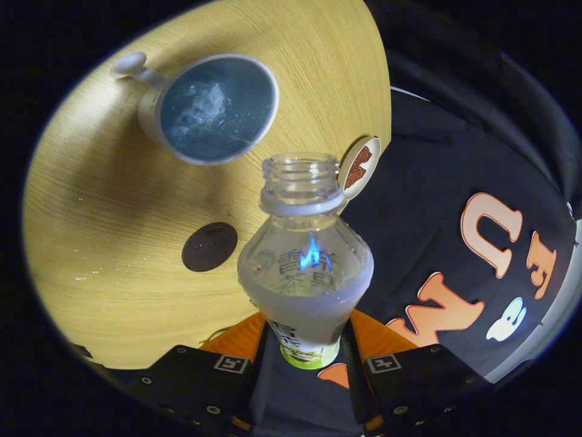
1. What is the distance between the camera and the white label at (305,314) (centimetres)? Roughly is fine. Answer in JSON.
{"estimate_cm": 7}
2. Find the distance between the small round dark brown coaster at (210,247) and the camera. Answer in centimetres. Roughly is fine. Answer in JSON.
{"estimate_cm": 29}
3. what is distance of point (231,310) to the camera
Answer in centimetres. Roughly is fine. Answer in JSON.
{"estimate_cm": 49}
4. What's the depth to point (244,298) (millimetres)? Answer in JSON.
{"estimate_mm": 507}
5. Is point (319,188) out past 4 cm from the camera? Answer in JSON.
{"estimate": true}
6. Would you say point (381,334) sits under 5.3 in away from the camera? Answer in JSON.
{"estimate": true}
